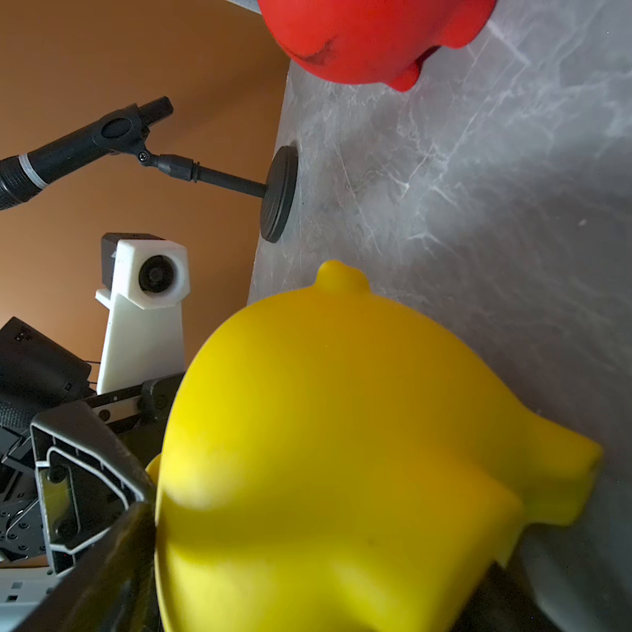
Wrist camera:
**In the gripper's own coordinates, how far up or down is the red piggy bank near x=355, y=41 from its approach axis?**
11.7 cm up

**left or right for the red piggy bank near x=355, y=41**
Right

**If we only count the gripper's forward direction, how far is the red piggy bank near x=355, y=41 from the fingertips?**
12.6 cm

